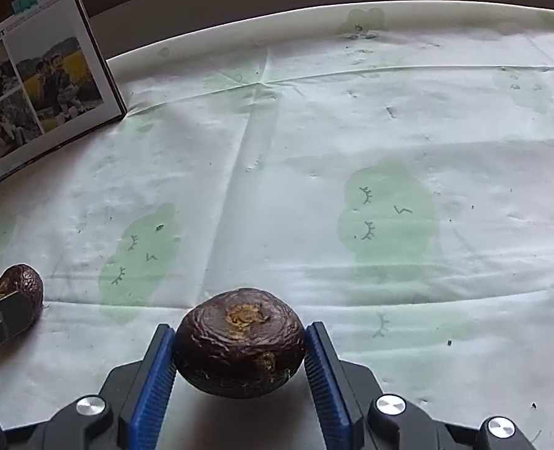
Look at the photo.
Question: the depth at the spot at pixel (326, 278)?
(A) 0.086 m
(B) 0.151 m
Answer: B

Question: the depth at the spot at pixel (275, 138)?
(A) 0.061 m
(B) 0.117 m
(C) 0.225 m
Answer: C

Question: the depth at the spot at pixel (454, 24)?
(A) 0.134 m
(B) 0.287 m
(C) 0.063 m
Answer: B

Question: the depth at the spot at pixel (428, 418)?
(A) 0.035 m
(B) 0.025 m
(C) 0.048 m
(D) 0.068 m
Answer: D

Question: the depth at the spot at pixel (169, 349)?
(A) 0.104 m
(B) 0.213 m
(C) 0.440 m
Answer: A

Question: the depth at the spot at pixel (12, 272)?
(A) 0.168 m
(B) 0.296 m
(C) 0.524 m
(D) 0.927 m
Answer: A

Question: What is the depth value of the spot at pixel (207, 344)?
(A) 0.022 m
(B) 0.047 m
(C) 0.102 m
Answer: C

Question: dist the spot at pixel (428, 418) to the spot at pixel (275, 138)?
(A) 0.185 m
(B) 0.114 m
(C) 0.070 m
Answer: A

